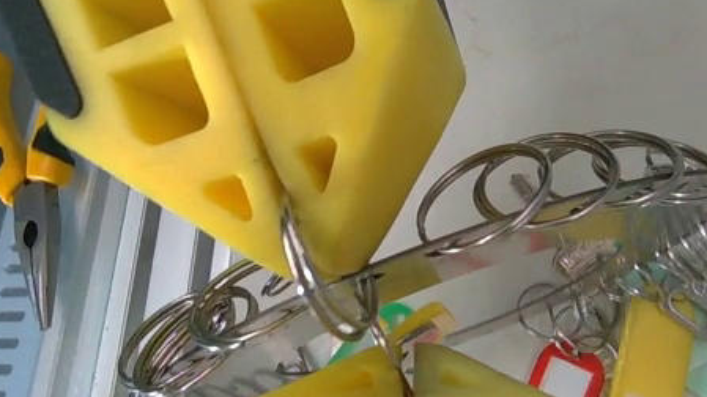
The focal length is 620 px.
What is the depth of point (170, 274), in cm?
26.4
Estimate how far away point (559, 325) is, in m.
0.21
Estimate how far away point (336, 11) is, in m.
0.07
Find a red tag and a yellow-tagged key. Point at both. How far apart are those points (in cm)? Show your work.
Red tag: at (567, 377), depth ≈ 20.1 cm
Yellow-tagged key: at (654, 353), depth ≈ 18.3 cm
Offset in the image plane ≈ 2.5 cm
Depth offset = 20.1 - 18.3 = 1.8 cm
Straight-line distance = √(offset in the image plane² + depth offset²) = √(2.5² + 1.8²) = 3.1 cm
